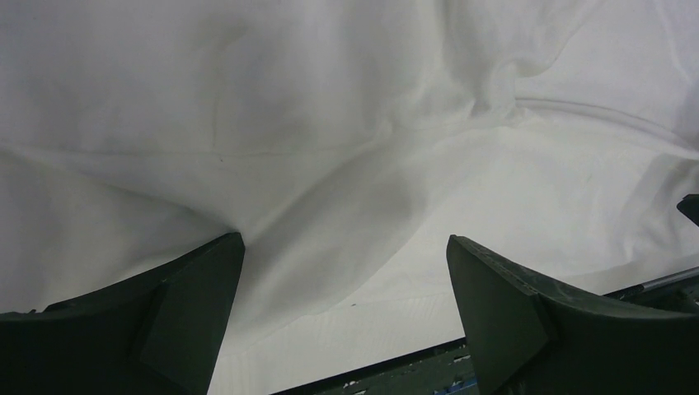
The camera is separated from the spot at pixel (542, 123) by 0.184m.
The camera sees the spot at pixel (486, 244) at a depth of 0.219m.
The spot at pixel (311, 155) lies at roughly 0.139m from the camera.
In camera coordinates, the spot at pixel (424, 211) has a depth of 0.178m.
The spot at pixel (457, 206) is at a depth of 0.193m.
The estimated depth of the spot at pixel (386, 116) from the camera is 0.144m.
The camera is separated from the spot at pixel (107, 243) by 0.128m.
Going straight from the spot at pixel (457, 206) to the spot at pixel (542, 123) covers 0.061m.
